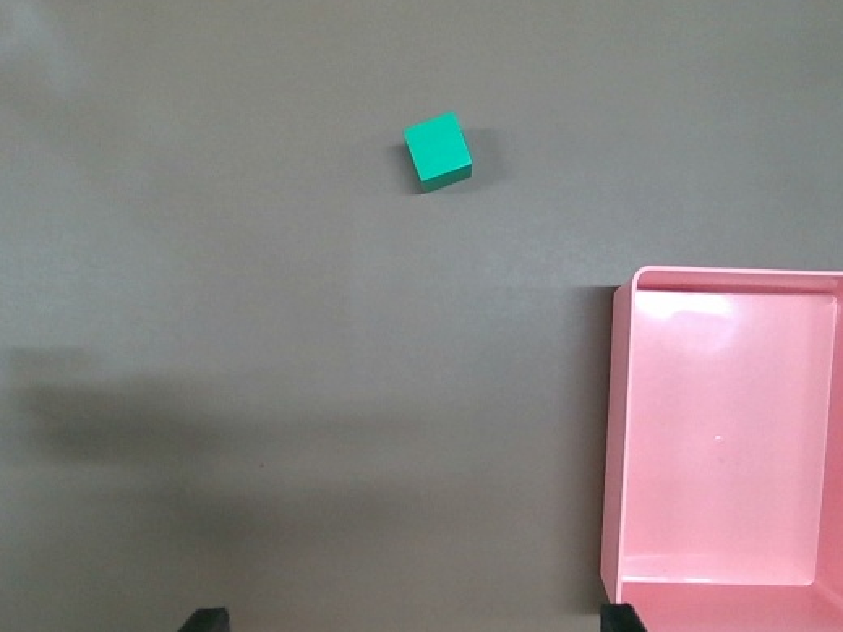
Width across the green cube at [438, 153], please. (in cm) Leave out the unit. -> 5
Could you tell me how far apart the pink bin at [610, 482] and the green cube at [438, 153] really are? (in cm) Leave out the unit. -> 34
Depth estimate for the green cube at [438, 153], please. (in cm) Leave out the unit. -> 55
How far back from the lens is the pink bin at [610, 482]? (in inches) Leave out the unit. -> 24
